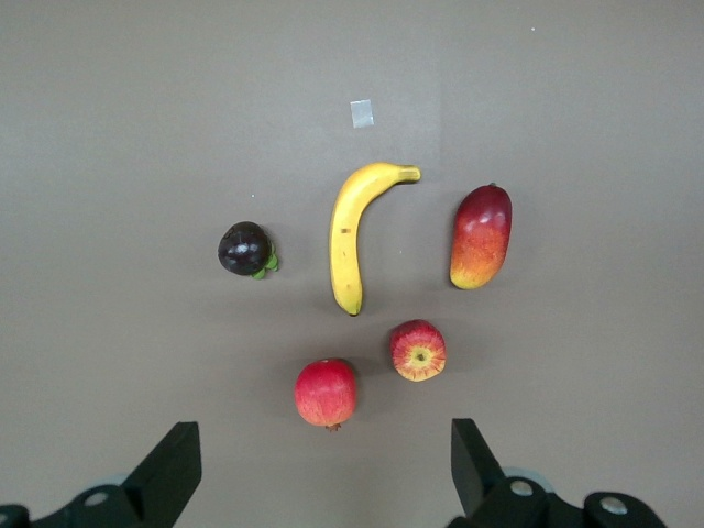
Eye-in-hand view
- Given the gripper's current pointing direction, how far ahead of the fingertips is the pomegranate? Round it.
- 32 cm
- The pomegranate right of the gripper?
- no
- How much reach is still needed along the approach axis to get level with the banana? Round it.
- 33 cm
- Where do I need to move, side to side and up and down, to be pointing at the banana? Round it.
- 3 cm to the right and 13 cm up
